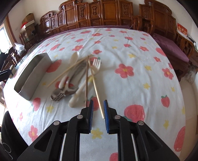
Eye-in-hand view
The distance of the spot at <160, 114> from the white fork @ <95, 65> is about 21.9 centimeters.
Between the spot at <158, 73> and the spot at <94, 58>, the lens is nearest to the spot at <158, 73>.
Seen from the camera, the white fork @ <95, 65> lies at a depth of 21.8 centimeters.
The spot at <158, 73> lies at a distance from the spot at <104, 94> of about 18.7 centimeters.
